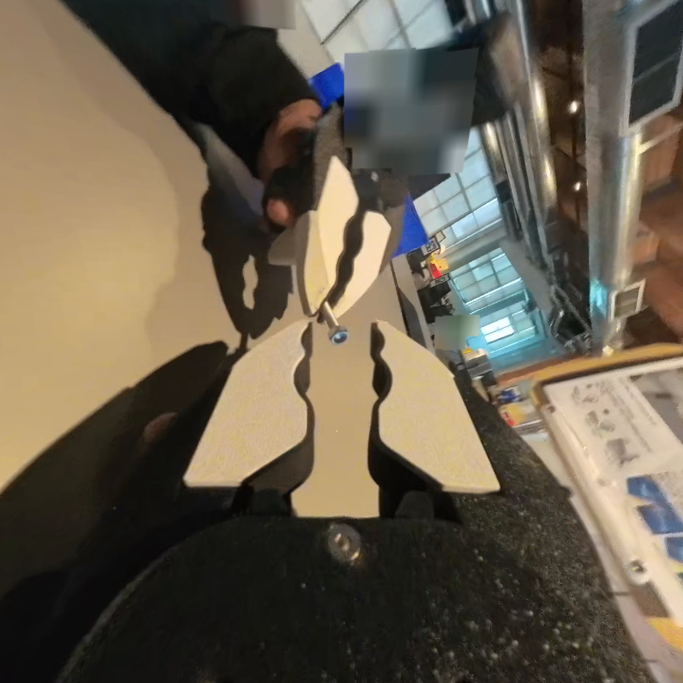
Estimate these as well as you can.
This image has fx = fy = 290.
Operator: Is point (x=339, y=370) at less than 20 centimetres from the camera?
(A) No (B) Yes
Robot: A
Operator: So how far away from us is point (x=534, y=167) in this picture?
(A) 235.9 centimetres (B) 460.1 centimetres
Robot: B
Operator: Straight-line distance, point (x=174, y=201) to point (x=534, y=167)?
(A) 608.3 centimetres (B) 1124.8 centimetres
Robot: A
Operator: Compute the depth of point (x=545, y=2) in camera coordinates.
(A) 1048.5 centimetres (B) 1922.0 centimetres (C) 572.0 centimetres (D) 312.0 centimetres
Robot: D
